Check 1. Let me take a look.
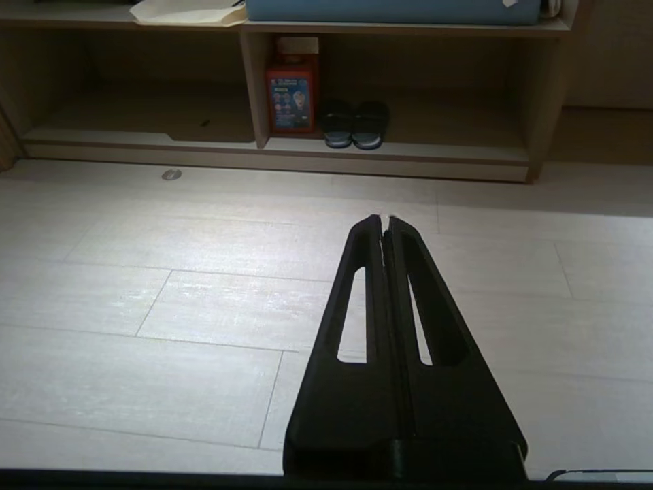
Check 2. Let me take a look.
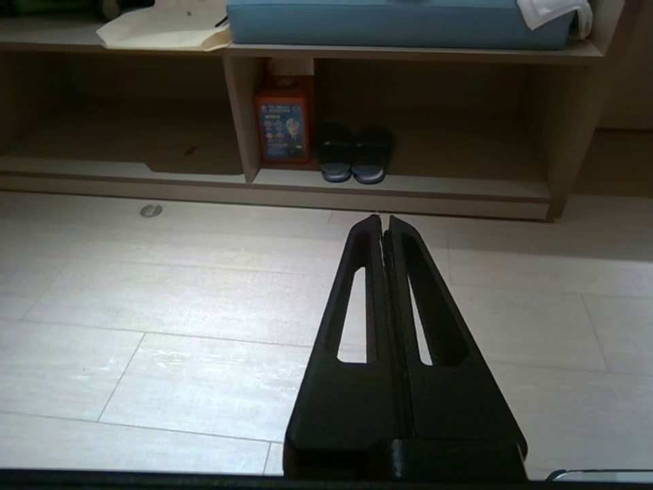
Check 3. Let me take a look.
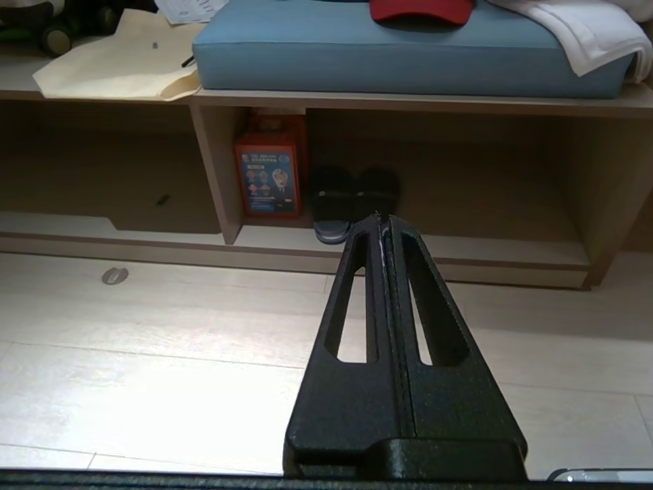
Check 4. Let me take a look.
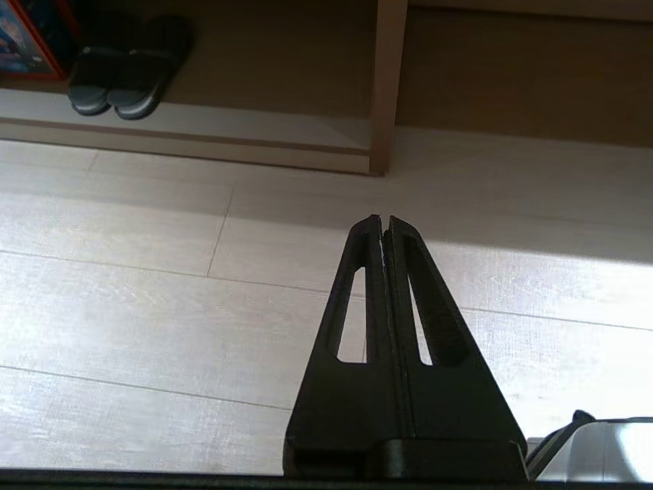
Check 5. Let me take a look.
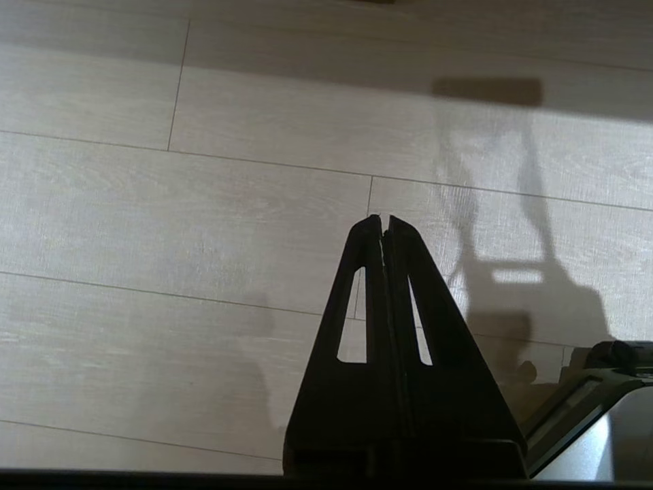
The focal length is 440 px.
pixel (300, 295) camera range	2.0 feet.
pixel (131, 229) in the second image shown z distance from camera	3.9 feet.
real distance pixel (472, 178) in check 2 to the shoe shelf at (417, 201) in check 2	0.5 feet.
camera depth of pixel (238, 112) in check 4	2.8 feet.
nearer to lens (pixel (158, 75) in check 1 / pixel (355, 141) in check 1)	Pixel (355, 141) in check 1.
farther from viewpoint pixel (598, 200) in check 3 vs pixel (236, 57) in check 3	Pixel (598, 200) in check 3.
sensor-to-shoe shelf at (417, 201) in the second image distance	3.8 feet.
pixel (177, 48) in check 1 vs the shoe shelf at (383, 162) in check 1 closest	The shoe shelf at (383, 162) in check 1.
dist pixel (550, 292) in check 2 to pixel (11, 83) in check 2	5.3 feet.
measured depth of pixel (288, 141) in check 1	4.5 feet.
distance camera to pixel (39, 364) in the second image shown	2.9 feet.
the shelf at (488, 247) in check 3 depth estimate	3.2 feet.
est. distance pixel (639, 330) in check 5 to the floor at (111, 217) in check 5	2.4 feet.
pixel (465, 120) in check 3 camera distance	4.1 feet.
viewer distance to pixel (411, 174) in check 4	2.8 feet.
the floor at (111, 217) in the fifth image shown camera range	2.1 feet.
